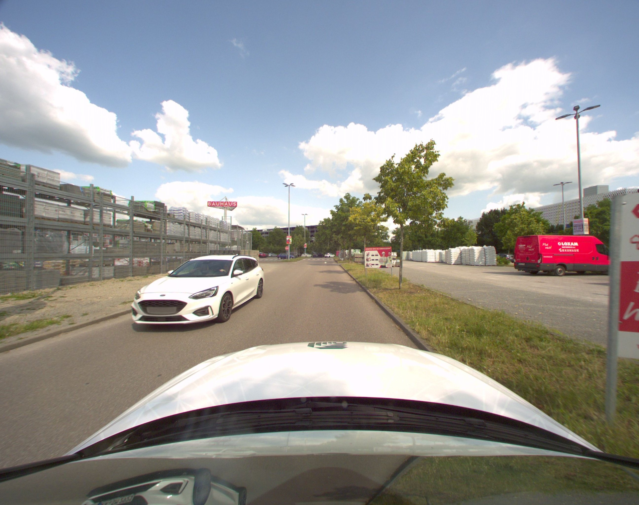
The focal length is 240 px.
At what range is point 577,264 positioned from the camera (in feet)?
49.6

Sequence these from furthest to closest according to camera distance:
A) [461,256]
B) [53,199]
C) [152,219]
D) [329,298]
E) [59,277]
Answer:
[461,256] > [152,219] > [53,199] > [59,277] > [329,298]

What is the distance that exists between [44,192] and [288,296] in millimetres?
10158

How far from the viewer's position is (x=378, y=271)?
15.6m

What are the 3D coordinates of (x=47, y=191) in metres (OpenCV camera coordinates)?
(-10.57, -2.25, 9.15)

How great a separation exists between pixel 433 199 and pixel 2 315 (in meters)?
11.1

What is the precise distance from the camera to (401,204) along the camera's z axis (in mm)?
8469

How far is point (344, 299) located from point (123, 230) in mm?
12735

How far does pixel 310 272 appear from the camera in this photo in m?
18.1

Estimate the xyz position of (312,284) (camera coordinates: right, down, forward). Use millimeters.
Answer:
(-520, 1553, 11302)

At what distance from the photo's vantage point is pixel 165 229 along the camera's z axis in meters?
16.3

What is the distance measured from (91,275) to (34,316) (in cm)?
680

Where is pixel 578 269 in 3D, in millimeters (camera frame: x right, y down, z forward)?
(16038, 1151, 15077)

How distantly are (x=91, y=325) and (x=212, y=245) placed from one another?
19.1 meters

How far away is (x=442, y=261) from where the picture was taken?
34466 mm

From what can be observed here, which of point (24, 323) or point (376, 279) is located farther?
point (376, 279)

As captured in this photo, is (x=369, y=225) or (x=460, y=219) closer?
(x=369, y=225)

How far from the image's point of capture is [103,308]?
620 cm

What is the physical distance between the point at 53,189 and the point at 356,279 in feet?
44.2

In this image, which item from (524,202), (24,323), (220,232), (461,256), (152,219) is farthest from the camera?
(524,202)

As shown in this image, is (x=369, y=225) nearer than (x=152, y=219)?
Yes

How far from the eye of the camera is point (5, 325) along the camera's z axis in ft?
14.5

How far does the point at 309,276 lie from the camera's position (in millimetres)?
15179
